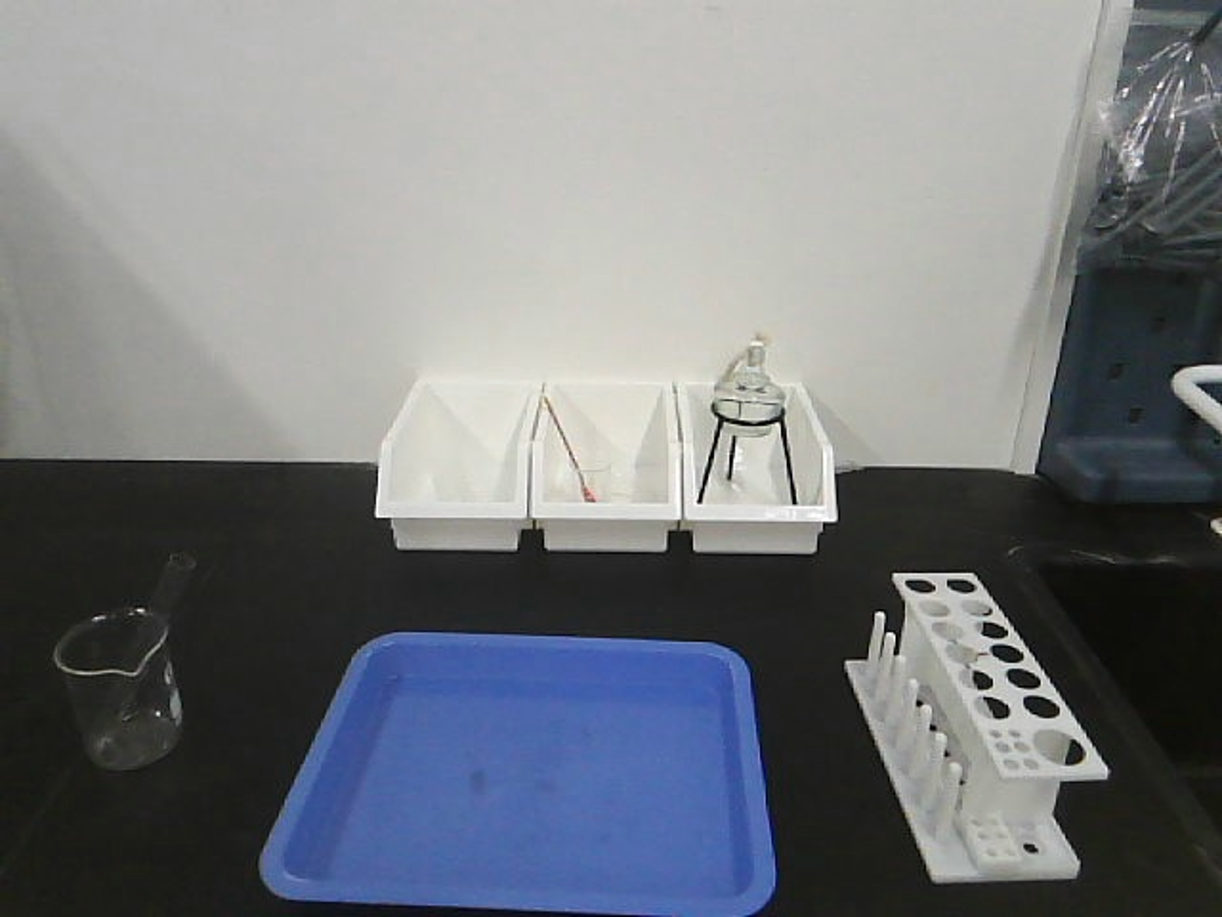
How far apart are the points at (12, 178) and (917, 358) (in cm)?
105.8
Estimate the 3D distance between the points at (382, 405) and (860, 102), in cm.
65.1
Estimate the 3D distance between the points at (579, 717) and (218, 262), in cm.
70.2
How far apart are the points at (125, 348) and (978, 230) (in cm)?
101.9
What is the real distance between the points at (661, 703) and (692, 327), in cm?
48.6
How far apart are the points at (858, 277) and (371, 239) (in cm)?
56.0
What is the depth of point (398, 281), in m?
1.09
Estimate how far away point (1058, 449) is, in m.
1.12
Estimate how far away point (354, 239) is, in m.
1.08
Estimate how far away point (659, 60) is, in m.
0.99
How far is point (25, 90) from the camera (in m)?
1.02
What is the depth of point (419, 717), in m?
0.77
